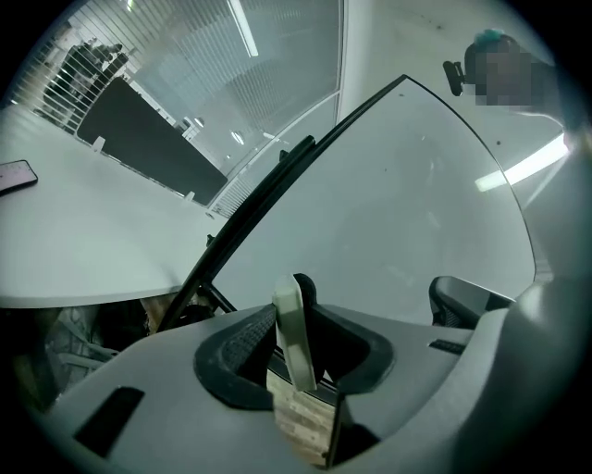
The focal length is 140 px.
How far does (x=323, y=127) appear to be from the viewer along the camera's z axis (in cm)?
109.7

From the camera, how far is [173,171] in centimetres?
48.9

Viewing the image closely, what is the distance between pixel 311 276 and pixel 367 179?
177mm

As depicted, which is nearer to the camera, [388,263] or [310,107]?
[388,263]

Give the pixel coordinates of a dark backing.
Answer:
(148,139)

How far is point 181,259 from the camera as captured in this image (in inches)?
11.23

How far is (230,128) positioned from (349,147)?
0.710 metres

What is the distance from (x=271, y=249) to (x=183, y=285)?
168 millimetres

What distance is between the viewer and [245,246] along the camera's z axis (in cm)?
20.3

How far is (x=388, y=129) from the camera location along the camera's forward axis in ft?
0.697

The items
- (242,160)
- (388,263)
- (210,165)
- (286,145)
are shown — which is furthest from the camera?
(286,145)

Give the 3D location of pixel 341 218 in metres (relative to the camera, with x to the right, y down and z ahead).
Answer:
(0.068, -0.026, 0.198)

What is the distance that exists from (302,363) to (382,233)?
193 mm

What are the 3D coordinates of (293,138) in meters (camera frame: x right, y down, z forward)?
(-0.012, -0.770, 0.965)

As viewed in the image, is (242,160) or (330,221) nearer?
(330,221)

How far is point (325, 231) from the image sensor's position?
7.76 inches

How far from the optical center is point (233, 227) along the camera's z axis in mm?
197

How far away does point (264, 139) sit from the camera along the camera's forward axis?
0.820 metres
